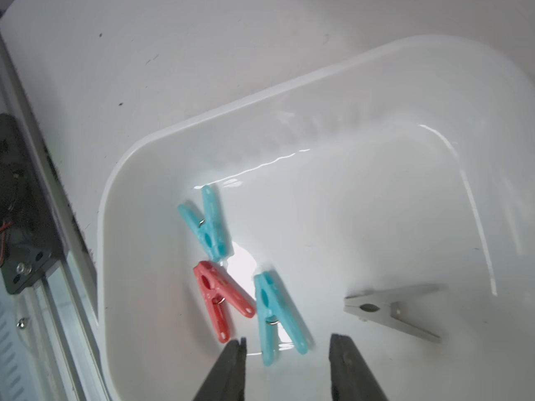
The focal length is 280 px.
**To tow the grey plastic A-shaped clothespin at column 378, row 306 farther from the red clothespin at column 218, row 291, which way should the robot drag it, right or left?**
right

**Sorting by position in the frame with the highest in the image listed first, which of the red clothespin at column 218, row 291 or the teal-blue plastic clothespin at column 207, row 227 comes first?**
the teal-blue plastic clothespin

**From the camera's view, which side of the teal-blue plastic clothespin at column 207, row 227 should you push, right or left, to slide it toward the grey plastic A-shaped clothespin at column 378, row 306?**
left

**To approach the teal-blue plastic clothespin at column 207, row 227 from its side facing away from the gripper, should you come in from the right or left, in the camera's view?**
left

